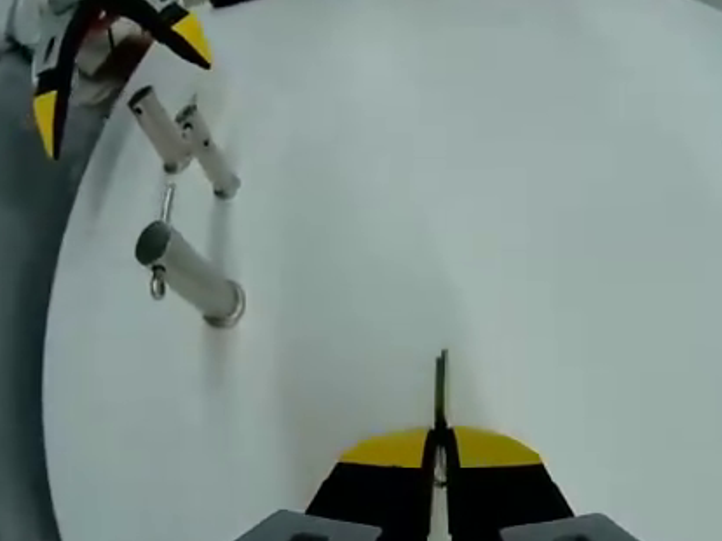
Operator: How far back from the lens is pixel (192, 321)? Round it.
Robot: Looks like 7 inches.
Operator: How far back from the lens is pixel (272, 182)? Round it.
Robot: Looks like 8 inches.
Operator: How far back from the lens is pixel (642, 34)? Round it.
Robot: Looks like 11 inches.
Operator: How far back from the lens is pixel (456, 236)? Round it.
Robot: Looks like 7 inches.
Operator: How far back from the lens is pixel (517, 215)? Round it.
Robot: Looks like 7 inches.
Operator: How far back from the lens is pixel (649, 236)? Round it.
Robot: Looks like 6 inches.
